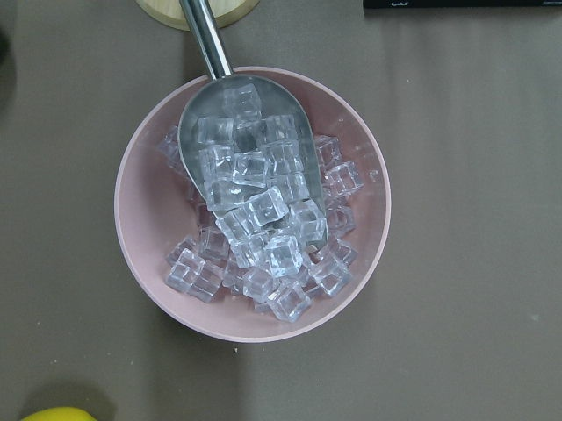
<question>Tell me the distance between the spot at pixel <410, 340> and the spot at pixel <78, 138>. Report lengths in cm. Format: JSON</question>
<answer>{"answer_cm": 37.2}</answer>
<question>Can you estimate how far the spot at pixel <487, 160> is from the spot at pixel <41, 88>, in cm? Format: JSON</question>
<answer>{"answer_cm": 44.0}</answer>
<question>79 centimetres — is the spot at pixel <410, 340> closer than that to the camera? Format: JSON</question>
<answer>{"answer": true}</answer>
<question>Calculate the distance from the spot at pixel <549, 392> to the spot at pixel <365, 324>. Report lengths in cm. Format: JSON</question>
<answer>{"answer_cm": 18.0}</answer>
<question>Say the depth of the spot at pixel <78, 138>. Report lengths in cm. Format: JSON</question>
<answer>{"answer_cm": 39.6}</answer>
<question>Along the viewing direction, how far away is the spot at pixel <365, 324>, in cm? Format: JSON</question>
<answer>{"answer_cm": 38.0}</answer>
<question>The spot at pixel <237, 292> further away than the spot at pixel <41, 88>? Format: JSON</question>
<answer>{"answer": false}</answer>
